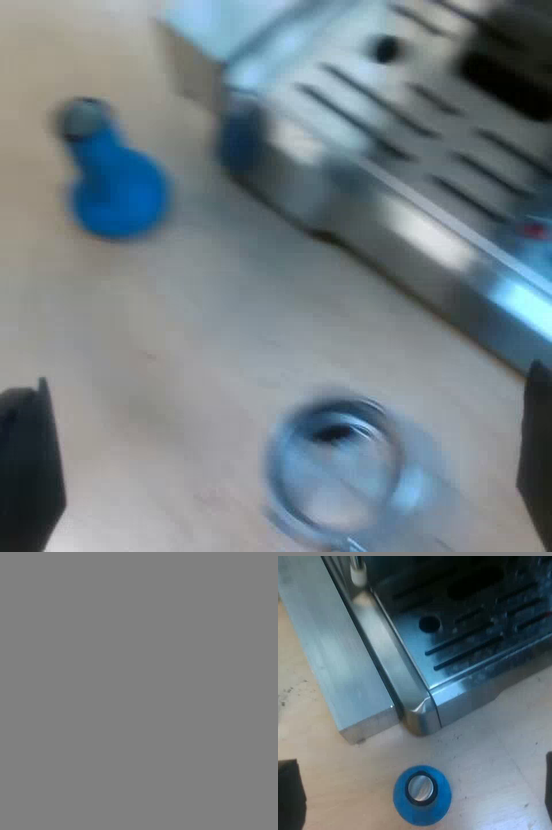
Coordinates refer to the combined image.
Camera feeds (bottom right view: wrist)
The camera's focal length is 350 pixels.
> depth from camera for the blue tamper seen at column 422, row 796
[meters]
Around 0.240 m.
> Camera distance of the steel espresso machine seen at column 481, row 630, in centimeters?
About 29.5 cm from the camera.
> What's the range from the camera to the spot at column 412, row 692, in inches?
About 11.1 in from the camera.
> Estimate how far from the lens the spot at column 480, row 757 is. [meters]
Estimated at 0.314 m.
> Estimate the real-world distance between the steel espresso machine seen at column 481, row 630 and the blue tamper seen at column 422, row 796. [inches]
It's about 5.7 in.
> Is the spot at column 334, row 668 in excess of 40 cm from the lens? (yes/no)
No
